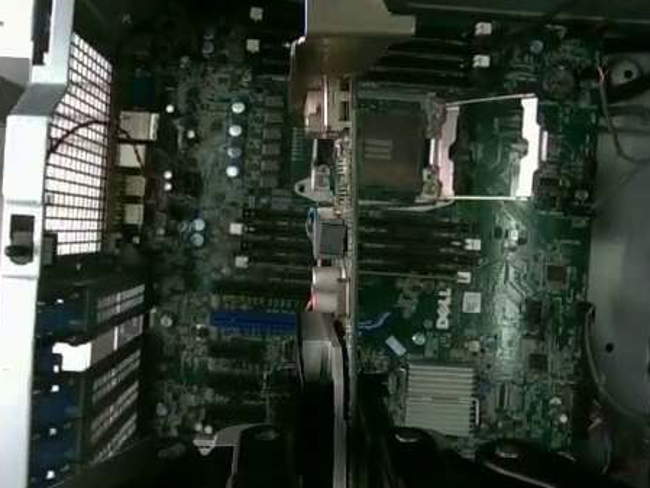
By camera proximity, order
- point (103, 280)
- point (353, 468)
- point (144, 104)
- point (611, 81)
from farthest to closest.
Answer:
point (611, 81) > point (144, 104) > point (103, 280) > point (353, 468)

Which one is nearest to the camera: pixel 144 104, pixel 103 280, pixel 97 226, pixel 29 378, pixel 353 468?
pixel 353 468

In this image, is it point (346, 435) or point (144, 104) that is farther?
point (144, 104)

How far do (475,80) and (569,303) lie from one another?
15.6 centimetres

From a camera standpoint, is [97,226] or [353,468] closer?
[353,468]

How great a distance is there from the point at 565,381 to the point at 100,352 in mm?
286

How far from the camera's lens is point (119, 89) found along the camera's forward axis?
1.110 feet

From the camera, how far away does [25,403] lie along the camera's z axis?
21.9 cm

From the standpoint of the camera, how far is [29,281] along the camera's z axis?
0.218 m

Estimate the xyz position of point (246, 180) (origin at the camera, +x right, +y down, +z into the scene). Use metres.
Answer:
(-0.051, -0.041, 0.367)

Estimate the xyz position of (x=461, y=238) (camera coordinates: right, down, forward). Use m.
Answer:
(0.087, -0.004, 0.371)

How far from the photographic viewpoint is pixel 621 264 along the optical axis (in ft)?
1.288

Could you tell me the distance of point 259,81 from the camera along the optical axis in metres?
0.366

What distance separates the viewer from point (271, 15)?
359 millimetres

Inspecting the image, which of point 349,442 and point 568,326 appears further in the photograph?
point 568,326

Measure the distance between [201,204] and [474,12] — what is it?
0.214 meters

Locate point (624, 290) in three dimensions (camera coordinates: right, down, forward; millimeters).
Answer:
(201, 31, 393)

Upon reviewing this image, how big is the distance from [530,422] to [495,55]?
23.8 centimetres

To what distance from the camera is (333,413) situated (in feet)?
0.462

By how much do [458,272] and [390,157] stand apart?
3.33 inches

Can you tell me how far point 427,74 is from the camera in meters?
0.368

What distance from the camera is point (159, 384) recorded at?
1.216ft

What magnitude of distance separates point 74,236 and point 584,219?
1.014ft
